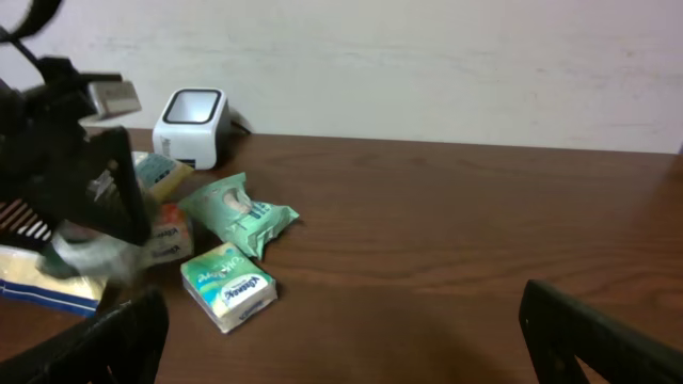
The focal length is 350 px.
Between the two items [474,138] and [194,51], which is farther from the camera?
[474,138]

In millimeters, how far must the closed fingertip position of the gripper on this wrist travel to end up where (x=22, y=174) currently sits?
177

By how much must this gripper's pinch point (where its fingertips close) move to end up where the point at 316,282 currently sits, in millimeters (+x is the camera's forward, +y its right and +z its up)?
(225, -20, -50)

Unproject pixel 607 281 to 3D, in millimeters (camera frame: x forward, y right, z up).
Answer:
(325, 255, -86)

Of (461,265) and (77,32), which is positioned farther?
(77,32)

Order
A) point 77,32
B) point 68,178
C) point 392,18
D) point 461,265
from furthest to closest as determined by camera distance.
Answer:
point 77,32 > point 392,18 > point 461,265 > point 68,178

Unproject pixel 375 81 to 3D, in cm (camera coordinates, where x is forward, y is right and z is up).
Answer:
(56.4, 6.0, 17.8)

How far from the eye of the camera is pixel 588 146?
0.598 metres

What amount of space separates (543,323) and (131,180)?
233 millimetres

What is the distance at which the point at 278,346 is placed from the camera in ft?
0.863

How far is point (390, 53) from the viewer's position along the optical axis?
1.776 feet

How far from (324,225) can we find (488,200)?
21.5 cm

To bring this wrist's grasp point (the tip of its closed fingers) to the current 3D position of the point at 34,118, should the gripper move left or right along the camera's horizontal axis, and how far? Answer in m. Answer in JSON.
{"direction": "left", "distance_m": 0.155}

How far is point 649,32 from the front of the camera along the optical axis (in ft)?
1.650

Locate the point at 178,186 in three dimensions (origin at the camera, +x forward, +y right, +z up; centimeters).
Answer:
(42.5, -19.6, 0.5)

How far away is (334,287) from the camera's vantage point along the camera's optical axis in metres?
0.314

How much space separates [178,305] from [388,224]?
0.744ft

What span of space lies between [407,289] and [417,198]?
6.17 inches

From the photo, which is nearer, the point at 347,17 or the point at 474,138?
the point at 347,17

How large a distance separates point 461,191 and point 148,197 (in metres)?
0.375

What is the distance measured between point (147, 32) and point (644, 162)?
815 mm

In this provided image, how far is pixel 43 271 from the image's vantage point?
0.834 feet

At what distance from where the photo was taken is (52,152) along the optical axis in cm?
17.8

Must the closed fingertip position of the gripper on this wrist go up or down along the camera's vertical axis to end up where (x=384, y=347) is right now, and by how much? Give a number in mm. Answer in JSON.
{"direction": "down", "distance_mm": 85}

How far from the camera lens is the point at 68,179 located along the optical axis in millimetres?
182

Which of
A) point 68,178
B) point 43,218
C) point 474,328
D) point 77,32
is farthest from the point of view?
point 77,32

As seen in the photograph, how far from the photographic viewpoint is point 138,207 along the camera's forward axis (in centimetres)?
22.8
